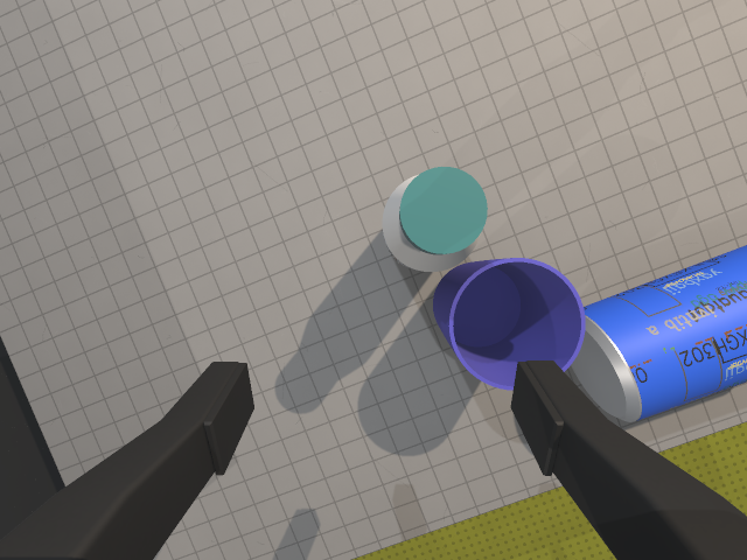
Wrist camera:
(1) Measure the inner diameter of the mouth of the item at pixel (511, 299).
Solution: around 6 cm
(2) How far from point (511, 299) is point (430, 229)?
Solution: around 14 cm
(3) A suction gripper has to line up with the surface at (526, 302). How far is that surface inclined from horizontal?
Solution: around 88°
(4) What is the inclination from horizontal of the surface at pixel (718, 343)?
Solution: around 8°
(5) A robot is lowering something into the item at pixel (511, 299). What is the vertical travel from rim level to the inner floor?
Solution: around 7 cm
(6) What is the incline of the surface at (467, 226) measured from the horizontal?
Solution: around 0°
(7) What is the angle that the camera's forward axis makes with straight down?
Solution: around 4°
